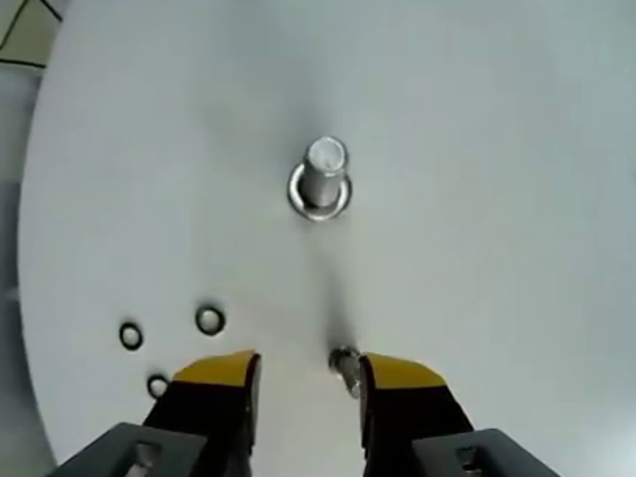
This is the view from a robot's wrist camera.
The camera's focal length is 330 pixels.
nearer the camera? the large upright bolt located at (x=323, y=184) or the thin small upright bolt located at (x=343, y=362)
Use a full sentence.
When the large upright bolt located at (x=323, y=184) and the thin small upright bolt located at (x=343, y=362) are compared by distance to the camera, the closer is the large upright bolt.
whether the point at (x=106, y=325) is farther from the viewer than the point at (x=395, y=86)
No.
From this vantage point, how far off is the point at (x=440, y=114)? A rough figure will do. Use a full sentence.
Looking through the camera, the point at (x=440, y=114) is about 206 millimeters away.
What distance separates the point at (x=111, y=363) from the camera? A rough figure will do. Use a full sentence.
The point at (x=111, y=363) sits 174 millimeters from the camera.
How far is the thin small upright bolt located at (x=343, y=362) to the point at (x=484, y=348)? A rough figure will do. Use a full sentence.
Taking depth into account, the thin small upright bolt located at (x=343, y=362) and the point at (x=484, y=348) are 93 millimeters apart.
